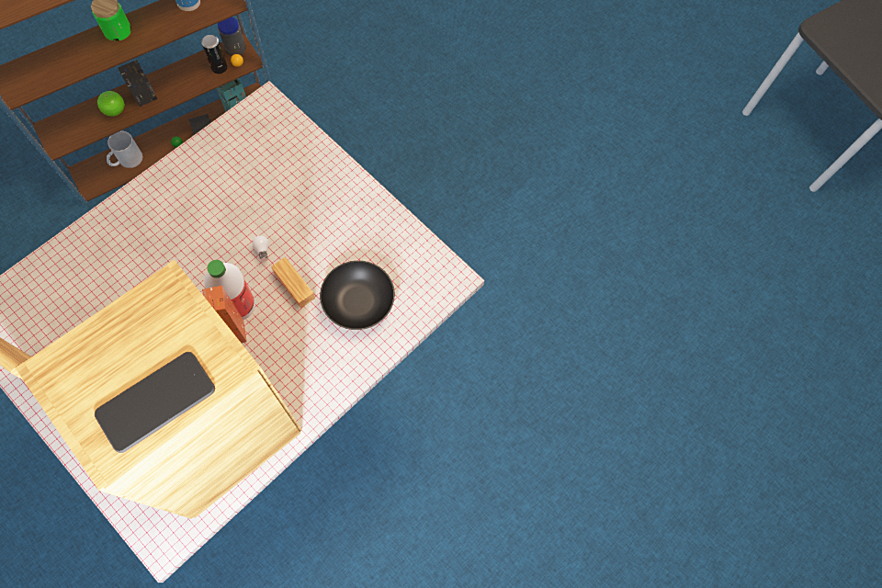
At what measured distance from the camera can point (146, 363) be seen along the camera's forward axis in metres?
0.986

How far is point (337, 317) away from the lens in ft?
4.779

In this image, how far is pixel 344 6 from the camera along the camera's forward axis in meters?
2.898

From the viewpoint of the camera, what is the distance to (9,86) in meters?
2.071

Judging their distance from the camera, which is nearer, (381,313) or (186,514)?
(186,514)

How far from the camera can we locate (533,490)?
224.5cm

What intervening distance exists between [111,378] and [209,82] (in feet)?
5.532

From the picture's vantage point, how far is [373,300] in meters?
1.485

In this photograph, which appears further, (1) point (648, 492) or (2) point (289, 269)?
(1) point (648, 492)

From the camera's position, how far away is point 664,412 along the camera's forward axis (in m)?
2.353

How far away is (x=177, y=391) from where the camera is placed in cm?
96.5

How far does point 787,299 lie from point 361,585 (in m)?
1.681

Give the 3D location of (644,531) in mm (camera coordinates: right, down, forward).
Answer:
(612, 714, 2215)

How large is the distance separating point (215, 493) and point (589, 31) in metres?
2.343

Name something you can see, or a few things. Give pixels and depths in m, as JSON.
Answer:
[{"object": "bowl", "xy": [356, 295], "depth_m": 1.488}, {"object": "box", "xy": [226, 310], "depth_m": 1.282}]

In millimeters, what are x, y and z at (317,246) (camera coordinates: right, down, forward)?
(-256, -98, 1528)

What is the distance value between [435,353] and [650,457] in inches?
29.55

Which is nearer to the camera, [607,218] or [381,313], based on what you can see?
[381,313]
